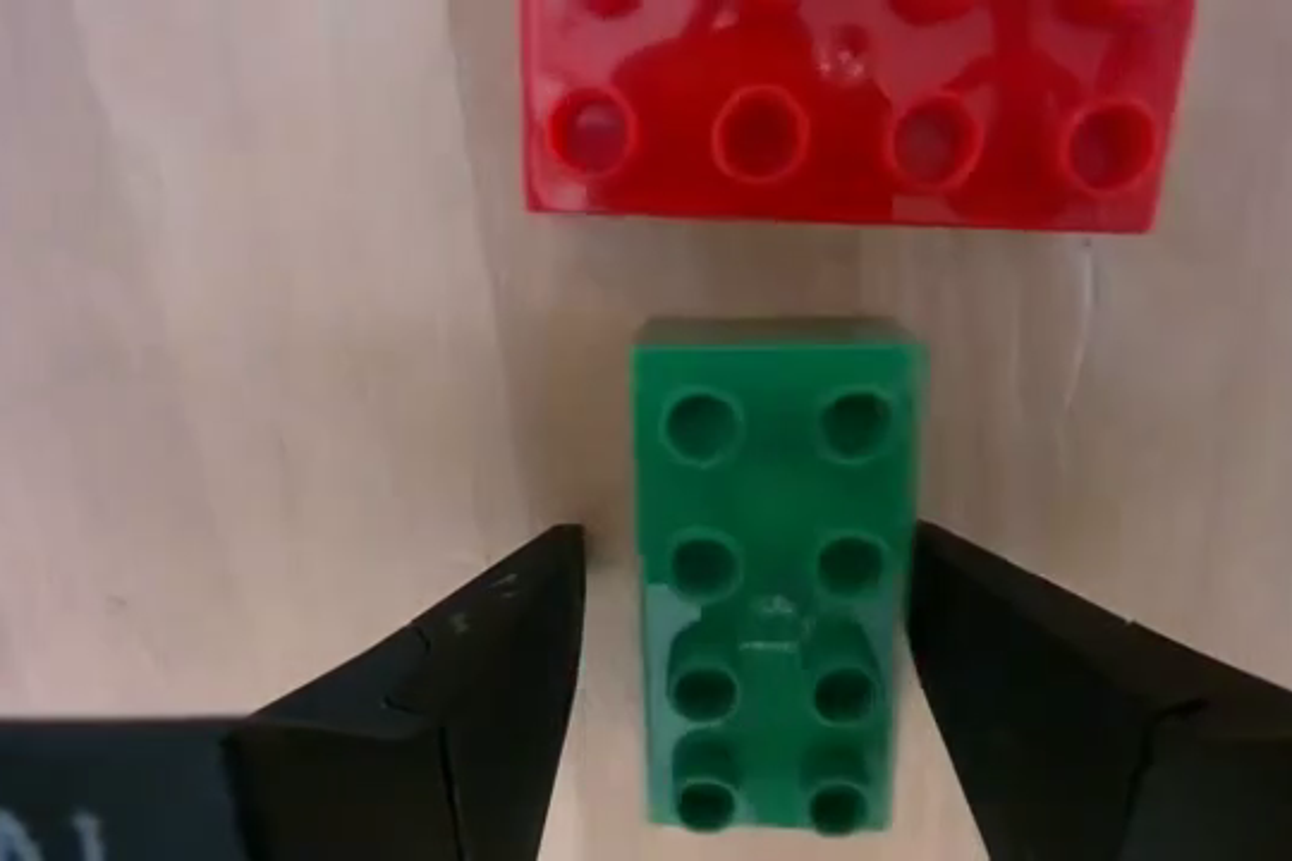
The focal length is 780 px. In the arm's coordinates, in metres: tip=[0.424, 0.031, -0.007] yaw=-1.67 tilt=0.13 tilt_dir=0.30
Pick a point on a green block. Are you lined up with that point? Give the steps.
Green block: pixel (776, 575)
Where the gripper would land: (740, 572)
Gap right in the image ≈ 0.003 m
Gap up in the image ≈ 0.008 m
Image right, in the arm's axes = (cos(yaw), sin(yaw)) = (cos(-1.67), sin(-1.67)) = (-0.099, -0.995)
Image up, in the arm's axes = (-sin(yaw), cos(yaw)) = (0.995, -0.099)
Move = gap right × image right + gap up × image up = 0.003 × (-0.099, -0.995) + 0.008 × (0.995, -0.099) = (0.008, -0.004) m
Goal = tip + move = (0.424, 0.031) + (0.008, -0.004) = (0.432, 0.027) m
Distance to move = √(0.008² + (-0.004)²) = 0.009 m
Lined up (within 0.02 m)? 0.009 < 0.02, so yes
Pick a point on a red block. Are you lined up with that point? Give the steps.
Red block: pixel (860, 108)
Where the gripper would land: (740, 572)
Gap right in the image ≈ 0.009 m
Gap up in the image ≈ 0.056 m
Image right, in the arm's axes = (cos(yaw), sin(yaw)) = (cos(-1.67), sin(-1.67)) = (-0.099, -0.995)
Image up, in the arm's axes = (-sin(yaw), cos(yaw)) = (0.995, -0.099)
Move = gap right × image right + gap up × image up = 0.009 × (-0.099, -0.995) + 0.056 × (0.995, -0.099) = (0.055, -0.014) m
Goal = tip + move = (0.424, 0.031) + (0.055, -0.014) = (0.479, 0.017) m
Distance to move = √(0.055² + (-0.014)²) = 0.057 m
Lined up (within 0.02 m)? 0.057 ≥ 0.02, so no
